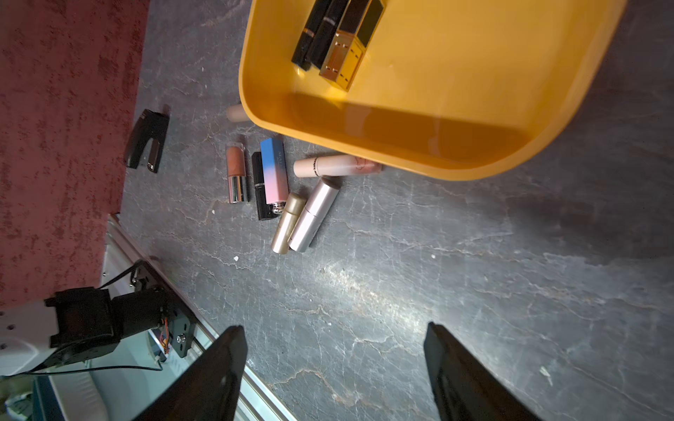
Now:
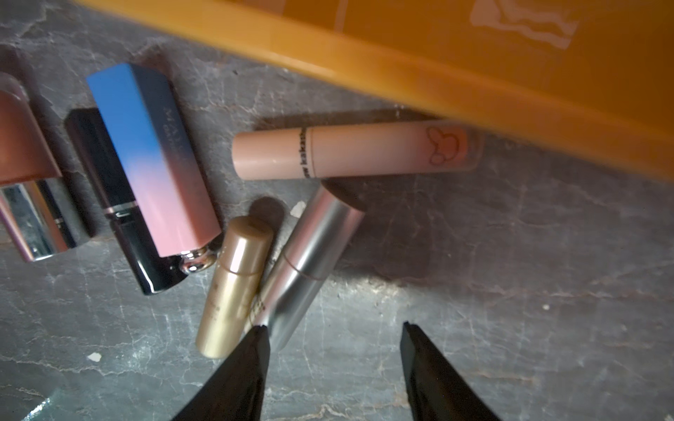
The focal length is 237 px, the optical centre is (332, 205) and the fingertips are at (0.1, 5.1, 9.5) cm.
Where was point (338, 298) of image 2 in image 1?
[330, 238]
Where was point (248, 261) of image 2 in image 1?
[295, 208]
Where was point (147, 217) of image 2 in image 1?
[266, 188]
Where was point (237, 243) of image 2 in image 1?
[291, 199]
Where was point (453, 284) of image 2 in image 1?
[382, 236]
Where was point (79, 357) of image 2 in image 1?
[231, 257]
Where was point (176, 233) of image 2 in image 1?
[273, 194]
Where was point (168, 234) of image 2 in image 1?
[270, 194]
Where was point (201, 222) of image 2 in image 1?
[281, 192]
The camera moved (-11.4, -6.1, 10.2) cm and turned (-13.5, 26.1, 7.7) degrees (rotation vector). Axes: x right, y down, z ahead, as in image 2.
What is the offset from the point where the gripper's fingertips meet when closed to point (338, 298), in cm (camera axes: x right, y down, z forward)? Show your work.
Match in image 1: (330, 238)
Lens distortion: small
Without the rotation = (330, 238) rotated by (13.5, -26.1, -7.7) degrees = (215, 190)
Disparity in x = 215 - 338 = -123 px
Pixels from centre = 215 - 332 = -117 px
Depth = (focal length * move right - pixels from centre * move ahead) / disparity = (237 * (-11.4) - (-117) * 10.2) / (-123) = (-2701.8 - (-1193.4)) / (-123) = -1508.4 / (-123) = 12.3 cm
Right of the camera ≈ 0.3 cm
Down from the camera ≈ 4.5 cm
Offset = (right, down, depth) - fingertips = (0.3, 4.5, 12.3) - (0.1, 5.1, 9.5) = (0.2, -0.6, 2.8) cm
If I closed now, would that point be between the fingertips? no
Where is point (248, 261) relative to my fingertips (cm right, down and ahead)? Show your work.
Match in image 1: (295, 208)
Lens distortion: small
Without the rotation = (295, 208) rotated by (13.5, -26.1, -7.7) degrees = (160, 160)
Disparity in y = 160 - 261 = -101 px
Pixels from centre = 160 - 205 = -45 px
Depth = (focal length * move down - pixels from centre * move ahead) / disparity = (237 * (-6.1) - (-45) * 10.2) / (-101) = (-1445.7 - (-459)) / (-101) = -986.7 / (-101) = 9.8 cm
Right of the camera = (x - centre x) * depth / focal length = (248 - 332) * 9.8 / 237 = -3.5 cm
Down from the camera = (y - centre y) * depth / focal length = (261 - 205) * 9.8 / 237 = 2.3 cm
Offset = (right, down, depth) - fingertips = (-3.5, 2.3, 9.8) - (0.1, 5.1, 9.5) = (-3.6, -2.8, 0.3) cm
If I closed now, would that point be between the fingertips? no
